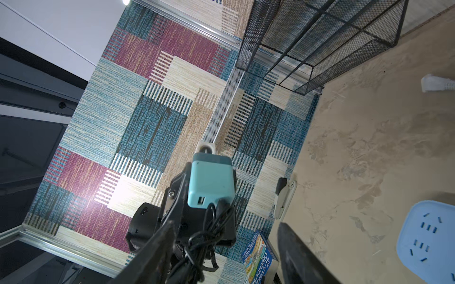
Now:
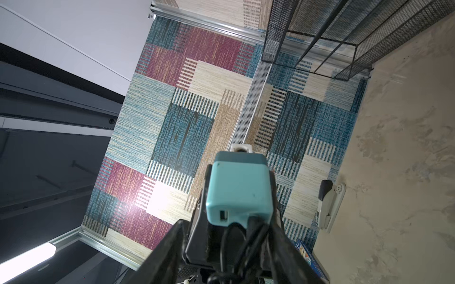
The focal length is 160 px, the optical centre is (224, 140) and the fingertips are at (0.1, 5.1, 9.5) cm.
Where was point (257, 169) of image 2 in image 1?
[225, 168]
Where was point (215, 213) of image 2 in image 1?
[195, 198]
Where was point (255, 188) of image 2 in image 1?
[224, 182]
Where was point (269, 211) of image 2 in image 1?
[232, 196]
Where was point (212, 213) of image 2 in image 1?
[193, 199]
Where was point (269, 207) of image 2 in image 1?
[232, 194]
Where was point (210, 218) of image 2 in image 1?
[190, 202]
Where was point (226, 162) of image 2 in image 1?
[203, 162]
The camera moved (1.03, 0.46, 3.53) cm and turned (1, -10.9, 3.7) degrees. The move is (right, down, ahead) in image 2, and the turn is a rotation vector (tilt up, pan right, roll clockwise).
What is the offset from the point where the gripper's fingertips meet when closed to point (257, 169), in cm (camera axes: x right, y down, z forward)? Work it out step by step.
Same point in image 1: (225, 168)
Lens distortion: small
Corrected for the turn = (225, 168) rotated by (-1, 10.9, -3.7) degrees = (258, 170)
Disparity in x = 258 − 257 = 1 px, too small to triangulate
Estimated depth ≈ 10.1 cm
Right of the camera ≈ 2.0 cm
Down from the camera ≈ 1.7 cm
Offset = (right, down, depth) − fingertips = (2.0, 1.7, 10.1) − (0.1, 5.1, 9.5) = (1.9, -3.4, 0.6) cm
Between the fingers? no
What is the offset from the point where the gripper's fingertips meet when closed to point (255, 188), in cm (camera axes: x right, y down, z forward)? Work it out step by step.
Same point in image 1: (224, 182)
Lens distortion: small
Corrected for the turn = (224, 182) rotated by (-1, 10.9, -3.7) degrees = (258, 185)
Disparity in x = 258 − 255 = 3 px, too small to triangulate
Estimated depth ≈ 9.4 cm
Right of the camera ≈ 1.8 cm
Down from the camera ≈ 2.6 cm
Offset = (right, down, depth) − fingertips = (1.8, 2.6, 9.4) − (0.1, 5.1, 9.5) = (1.7, -2.5, -0.1) cm
Between the fingers? no
